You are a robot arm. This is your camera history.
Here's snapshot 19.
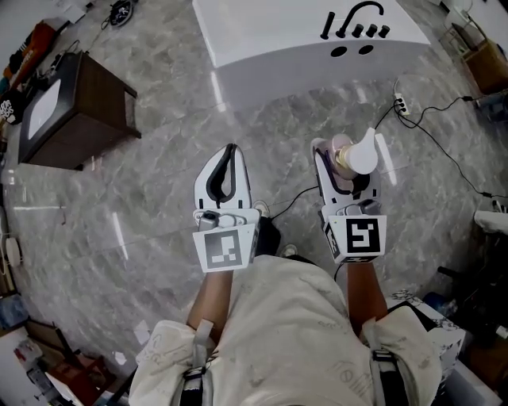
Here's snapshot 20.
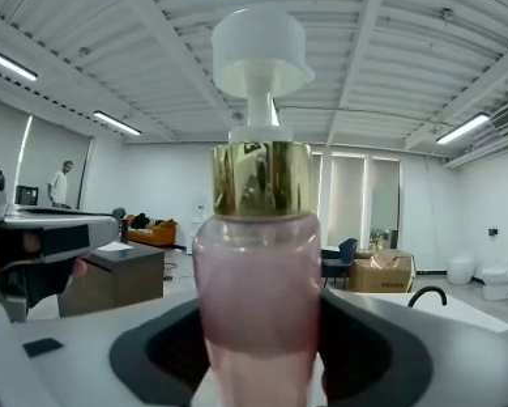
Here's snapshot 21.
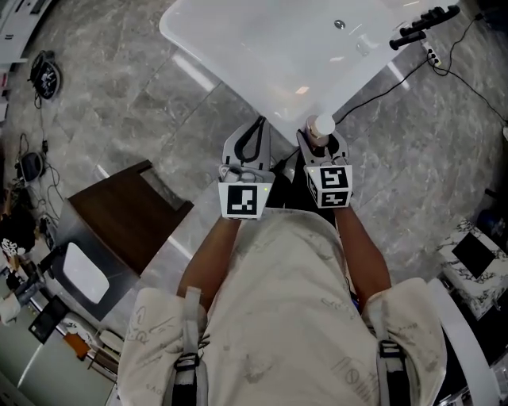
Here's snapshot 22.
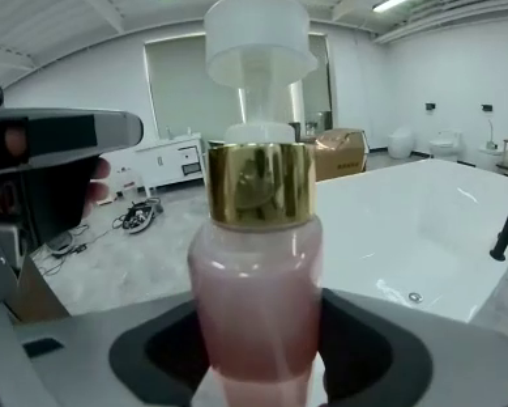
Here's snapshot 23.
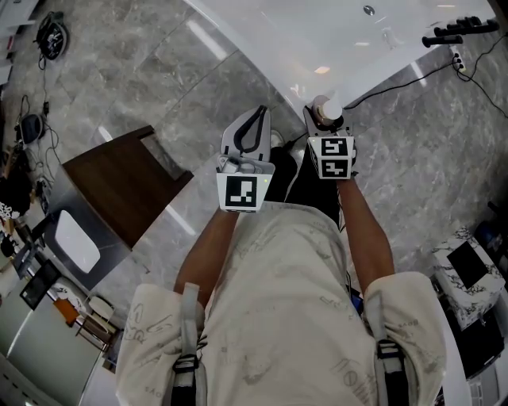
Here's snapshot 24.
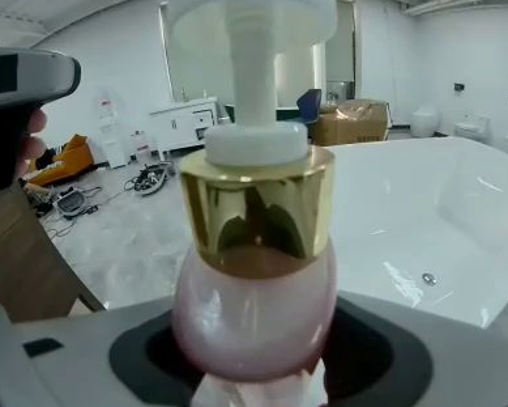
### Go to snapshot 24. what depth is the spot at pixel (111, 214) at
Approximately 6 feet.

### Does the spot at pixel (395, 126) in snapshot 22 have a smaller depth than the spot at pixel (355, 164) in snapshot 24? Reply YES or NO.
NO.

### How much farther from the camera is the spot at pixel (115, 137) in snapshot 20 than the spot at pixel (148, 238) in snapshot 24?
12 feet.

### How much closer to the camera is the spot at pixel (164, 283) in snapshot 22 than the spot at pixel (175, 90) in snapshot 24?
6 feet.

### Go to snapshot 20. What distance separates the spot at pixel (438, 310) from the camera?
Approximately 3 feet.

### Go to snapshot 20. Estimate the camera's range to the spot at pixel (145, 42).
Approximately 6 feet.

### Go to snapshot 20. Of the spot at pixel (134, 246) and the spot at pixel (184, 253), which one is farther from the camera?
The spot at pixel (184, 253).

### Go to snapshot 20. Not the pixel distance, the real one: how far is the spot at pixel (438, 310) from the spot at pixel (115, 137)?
Approximately 24 feet.

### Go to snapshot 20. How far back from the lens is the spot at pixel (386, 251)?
Approximately 9 feet.

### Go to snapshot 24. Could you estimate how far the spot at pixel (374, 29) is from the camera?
Approximately 9 feet.

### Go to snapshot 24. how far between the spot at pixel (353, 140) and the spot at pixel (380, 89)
Approximately 8 feet.

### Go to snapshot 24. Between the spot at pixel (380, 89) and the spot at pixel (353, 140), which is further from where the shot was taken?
The spot at pixel (380, 89).

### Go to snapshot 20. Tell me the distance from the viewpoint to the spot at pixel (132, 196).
Approximately 18 feet.

